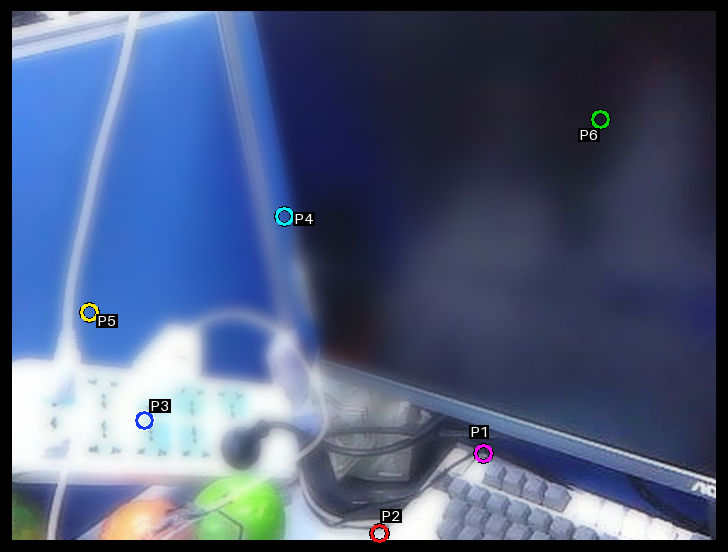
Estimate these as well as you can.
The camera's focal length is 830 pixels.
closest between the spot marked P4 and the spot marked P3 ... The spot marked P3.
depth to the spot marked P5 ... 76.0 cm.
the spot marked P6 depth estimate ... 42.1 cm.
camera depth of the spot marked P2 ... 75.3 cm.
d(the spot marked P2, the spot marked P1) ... 11.6 cm.
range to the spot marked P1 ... 75.1 cm.
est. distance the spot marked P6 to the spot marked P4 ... 51.5 cm.
